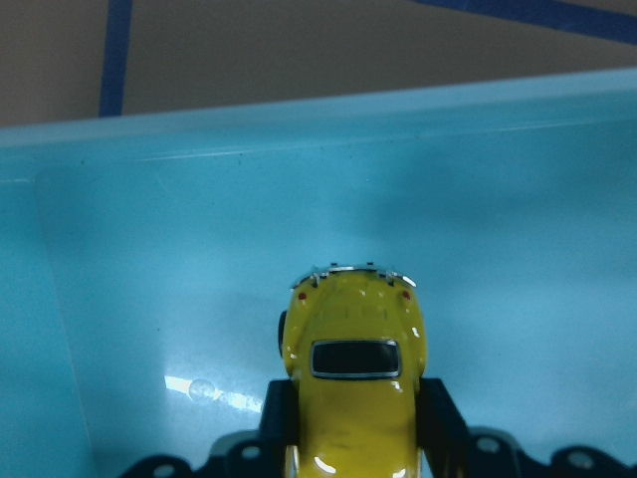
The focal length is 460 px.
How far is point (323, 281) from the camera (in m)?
0.157
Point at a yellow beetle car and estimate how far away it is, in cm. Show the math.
Position in the image: (352, 388)
Endpoints: (286, 370), (424, 370)
Size in pixels = 424 - 286 = 138 px
Physical size ~ 4.5 cm
Depth = focal length * physical size / size in pixels = 460 * 4.5 / 138 = 15.0 cm
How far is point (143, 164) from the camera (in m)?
0.204
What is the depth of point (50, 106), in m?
0.208
